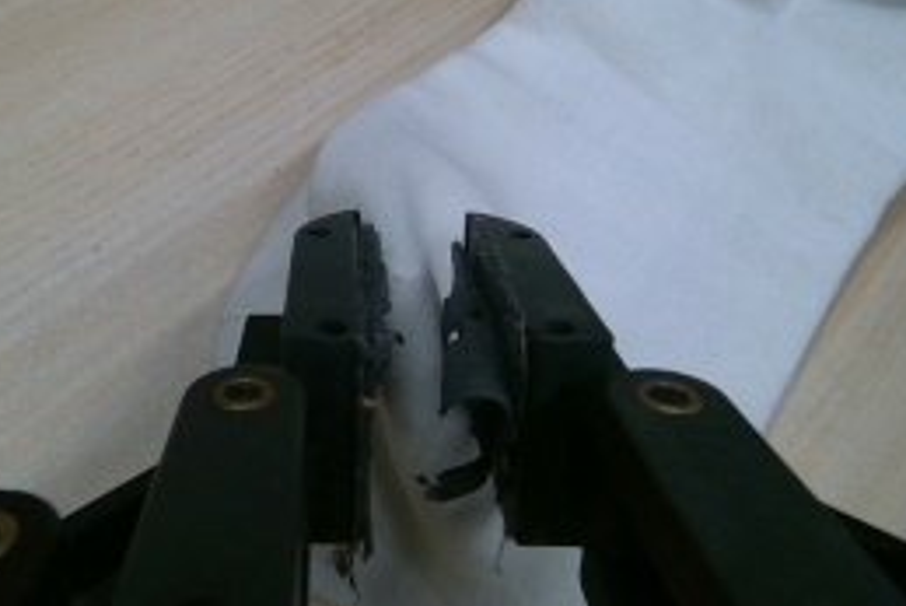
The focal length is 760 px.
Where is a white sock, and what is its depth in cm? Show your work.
Location: (690, 113)
Edges: (451, 58), (803, 352)
Apparent size = √((803 - 451)² + (352 - 58)²) = 459 px
Actual size ≈ 8.5 cm
Distance = focal length × actual size / apparent size = 760 × 8.5 / 459 = 14.1 cm
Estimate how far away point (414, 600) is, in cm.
9.1
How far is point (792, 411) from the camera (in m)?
0.133
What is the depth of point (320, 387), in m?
0.076
